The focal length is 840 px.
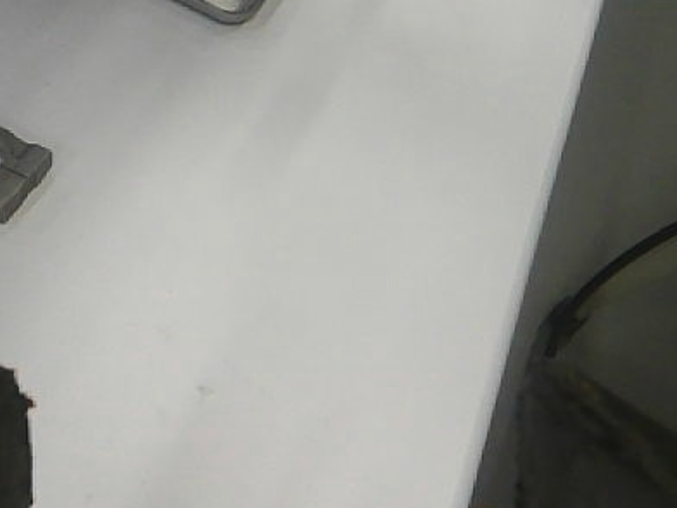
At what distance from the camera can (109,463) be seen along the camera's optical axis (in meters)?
0.304

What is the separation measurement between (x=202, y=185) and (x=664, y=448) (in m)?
0.315

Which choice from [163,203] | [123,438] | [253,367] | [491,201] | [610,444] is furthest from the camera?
[491,201]

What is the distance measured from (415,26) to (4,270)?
0.283 m

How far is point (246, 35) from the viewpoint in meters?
0.454

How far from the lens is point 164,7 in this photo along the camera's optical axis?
17.62 inches

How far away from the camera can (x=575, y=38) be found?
0.537 metres

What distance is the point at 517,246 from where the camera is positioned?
423mm

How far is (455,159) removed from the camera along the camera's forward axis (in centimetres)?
44.5

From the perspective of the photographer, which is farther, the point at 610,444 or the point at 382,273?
the point at 382,273

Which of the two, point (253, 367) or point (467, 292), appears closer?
point (253, 367)

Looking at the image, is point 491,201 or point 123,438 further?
point 491,201

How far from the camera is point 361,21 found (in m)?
0.489

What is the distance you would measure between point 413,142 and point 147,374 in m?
0.194

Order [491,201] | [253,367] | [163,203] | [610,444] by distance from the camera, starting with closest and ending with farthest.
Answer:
[610,444] → [253,367] → [163,203] → [491,201]

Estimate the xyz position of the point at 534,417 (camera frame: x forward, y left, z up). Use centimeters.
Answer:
(11.2, -2.5, -2.1)

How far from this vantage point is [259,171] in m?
0.402

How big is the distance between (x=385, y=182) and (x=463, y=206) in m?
0.041

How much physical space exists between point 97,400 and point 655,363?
1.237 metres

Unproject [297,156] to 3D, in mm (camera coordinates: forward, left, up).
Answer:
(415, 20, 48)

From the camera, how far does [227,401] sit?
331 mm

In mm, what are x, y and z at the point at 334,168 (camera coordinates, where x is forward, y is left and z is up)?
(417, 2, 42)

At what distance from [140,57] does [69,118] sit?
0.184ft
